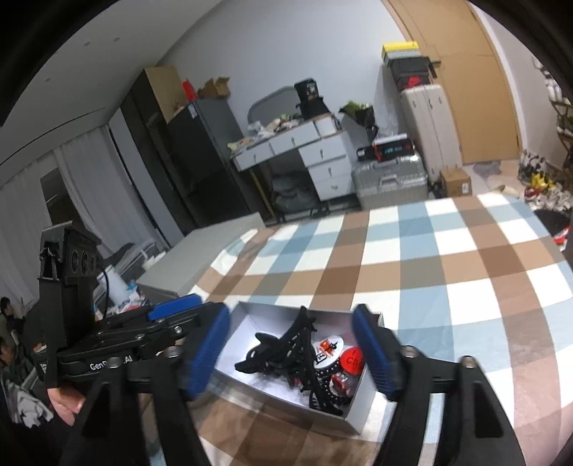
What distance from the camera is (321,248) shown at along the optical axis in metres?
0.433

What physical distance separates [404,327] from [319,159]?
1.541 m

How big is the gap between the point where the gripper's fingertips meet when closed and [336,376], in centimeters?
9.6

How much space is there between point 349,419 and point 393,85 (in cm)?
208.9

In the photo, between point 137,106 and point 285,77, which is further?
point 137,106

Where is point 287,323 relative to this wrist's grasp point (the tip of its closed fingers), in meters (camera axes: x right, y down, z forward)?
(-0.007, 0.050, 0.119)

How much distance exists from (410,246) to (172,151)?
2.567 meters

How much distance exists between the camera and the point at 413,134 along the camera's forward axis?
130.2cm

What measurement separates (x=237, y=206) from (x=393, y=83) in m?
1.854

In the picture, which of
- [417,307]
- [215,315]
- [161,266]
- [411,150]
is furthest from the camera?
[411,150]

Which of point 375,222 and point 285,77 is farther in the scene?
point 285,77

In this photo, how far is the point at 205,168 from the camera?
6.367ft

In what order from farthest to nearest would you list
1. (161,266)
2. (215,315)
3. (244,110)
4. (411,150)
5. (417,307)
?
(244,110) → (411,150) → (161,266) → (417,307) → (215,315)

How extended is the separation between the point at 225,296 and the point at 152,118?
2.591 metres

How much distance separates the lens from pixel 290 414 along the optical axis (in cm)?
17.0

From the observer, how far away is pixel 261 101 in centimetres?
176.2

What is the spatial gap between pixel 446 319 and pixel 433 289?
51mm

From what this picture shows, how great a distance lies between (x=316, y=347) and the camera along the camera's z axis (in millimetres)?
230

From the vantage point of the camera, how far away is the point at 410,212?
40.3 cm

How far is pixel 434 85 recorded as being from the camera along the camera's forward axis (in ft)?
2.915

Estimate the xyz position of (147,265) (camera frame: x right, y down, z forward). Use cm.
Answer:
(-67.8, 8.0, 87.5)

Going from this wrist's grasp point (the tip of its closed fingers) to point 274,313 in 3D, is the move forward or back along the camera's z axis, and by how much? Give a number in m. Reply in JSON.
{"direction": "forward", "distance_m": 0.118}

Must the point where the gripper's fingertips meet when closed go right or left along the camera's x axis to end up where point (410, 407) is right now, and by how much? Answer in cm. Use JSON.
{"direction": "right", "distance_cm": 3.4}

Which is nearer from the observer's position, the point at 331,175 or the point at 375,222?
the point at 375,222

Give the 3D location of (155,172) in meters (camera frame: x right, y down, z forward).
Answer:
(-1.740, -0.963, 2.302)

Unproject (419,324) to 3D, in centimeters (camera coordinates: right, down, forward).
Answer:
(14.1, 8.3, 20.5)

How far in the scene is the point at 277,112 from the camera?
1.775 m
